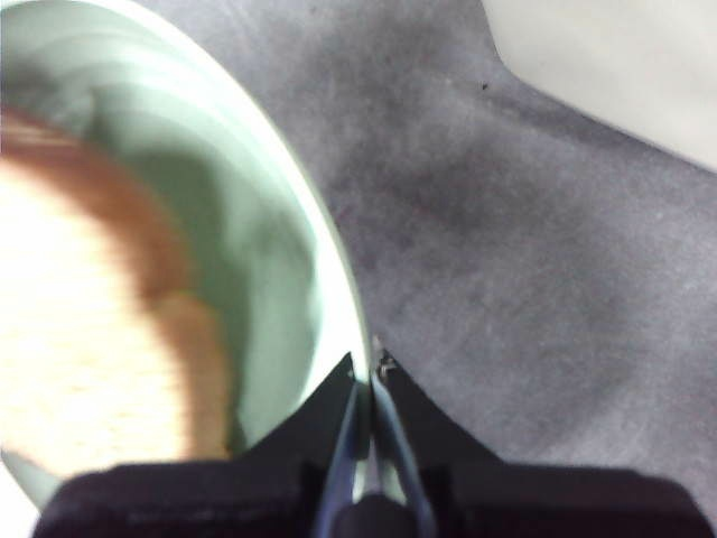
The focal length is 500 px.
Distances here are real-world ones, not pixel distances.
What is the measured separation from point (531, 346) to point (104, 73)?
0.637 ft

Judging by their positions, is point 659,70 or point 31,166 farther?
point 659,70

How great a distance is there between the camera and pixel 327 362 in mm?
152

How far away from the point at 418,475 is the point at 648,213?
19.7 centimetres

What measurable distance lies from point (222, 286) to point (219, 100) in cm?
6.1

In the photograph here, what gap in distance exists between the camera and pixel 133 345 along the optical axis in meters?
0.146

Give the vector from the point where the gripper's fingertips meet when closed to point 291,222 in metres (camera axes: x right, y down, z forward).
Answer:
(-0.023, -0.039, 0.017)

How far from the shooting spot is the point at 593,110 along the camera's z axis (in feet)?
0.759

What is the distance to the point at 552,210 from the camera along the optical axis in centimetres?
24.5

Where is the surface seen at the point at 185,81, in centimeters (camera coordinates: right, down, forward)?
(-5.2, -5.4, 14.6)

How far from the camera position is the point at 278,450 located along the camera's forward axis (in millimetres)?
83

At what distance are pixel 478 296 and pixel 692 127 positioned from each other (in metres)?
0.110

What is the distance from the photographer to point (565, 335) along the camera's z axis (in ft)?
0.727

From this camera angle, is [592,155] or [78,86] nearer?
[78,86]

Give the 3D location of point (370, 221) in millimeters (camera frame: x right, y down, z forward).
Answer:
(2, -26, 289)

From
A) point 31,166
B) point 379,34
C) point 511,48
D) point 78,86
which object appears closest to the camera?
point 31,166

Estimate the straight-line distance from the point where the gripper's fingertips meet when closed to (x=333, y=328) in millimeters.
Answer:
20

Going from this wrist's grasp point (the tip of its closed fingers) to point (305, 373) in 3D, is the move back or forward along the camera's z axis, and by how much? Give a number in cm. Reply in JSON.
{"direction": "forward", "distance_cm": 2.5}

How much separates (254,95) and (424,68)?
0.123 m

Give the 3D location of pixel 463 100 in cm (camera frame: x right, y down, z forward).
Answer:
(5.4, -9.4, 28.6)

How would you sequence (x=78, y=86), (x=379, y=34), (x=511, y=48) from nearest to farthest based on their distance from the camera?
(x=78, y=86)
(x=511, y=48)
(x=379, y=34)

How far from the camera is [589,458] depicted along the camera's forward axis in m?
0.203

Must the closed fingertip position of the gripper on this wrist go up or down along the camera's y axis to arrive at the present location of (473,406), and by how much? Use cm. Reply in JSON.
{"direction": "down", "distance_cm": 3.7}

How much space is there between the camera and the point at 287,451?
83 mm

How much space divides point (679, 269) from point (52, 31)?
9.42 inches

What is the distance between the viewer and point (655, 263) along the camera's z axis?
215mm

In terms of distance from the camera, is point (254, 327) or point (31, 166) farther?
point (254, 327)
